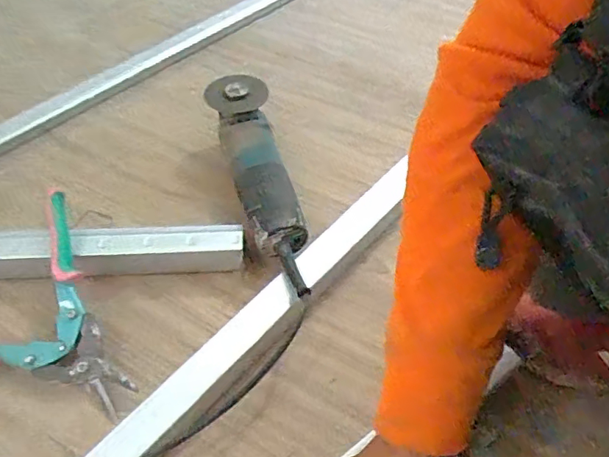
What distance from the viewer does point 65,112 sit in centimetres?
71.8

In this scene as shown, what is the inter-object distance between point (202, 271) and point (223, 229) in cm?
5.1

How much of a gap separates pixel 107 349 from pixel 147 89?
421 millimetres

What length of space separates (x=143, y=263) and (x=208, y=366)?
14.7 centimetres

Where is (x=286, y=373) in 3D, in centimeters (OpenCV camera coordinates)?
(-1.8, 14.3, 51.1)

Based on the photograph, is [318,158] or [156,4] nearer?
[318,158]

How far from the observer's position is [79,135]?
728 mm

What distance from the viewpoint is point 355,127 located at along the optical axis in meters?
0.730

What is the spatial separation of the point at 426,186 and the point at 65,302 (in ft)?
1.273

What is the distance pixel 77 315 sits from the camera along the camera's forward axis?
1.662 feet

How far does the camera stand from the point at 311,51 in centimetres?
85.5

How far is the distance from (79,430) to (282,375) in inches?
7.72

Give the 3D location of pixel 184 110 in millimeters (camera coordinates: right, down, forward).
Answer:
(-180, -178, 779)

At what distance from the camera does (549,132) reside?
0.774 feet

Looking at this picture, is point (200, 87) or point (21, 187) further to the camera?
point (200, 87)

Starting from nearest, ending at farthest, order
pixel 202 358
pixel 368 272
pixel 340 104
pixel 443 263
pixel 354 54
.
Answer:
1. pixel 443 263
2. pixel 202 358
3. pixel 368 272
4. pixel 340 104
5. pixel 354 54

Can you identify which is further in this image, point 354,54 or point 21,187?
point 354,54

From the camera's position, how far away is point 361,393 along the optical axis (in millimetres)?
512

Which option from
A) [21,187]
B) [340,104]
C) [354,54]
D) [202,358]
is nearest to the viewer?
[202,358]

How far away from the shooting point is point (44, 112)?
71.5 cm

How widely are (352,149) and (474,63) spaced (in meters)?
0.434

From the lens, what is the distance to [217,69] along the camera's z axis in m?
0.828

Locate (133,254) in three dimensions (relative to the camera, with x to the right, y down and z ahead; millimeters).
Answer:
(-184, 28, 555)
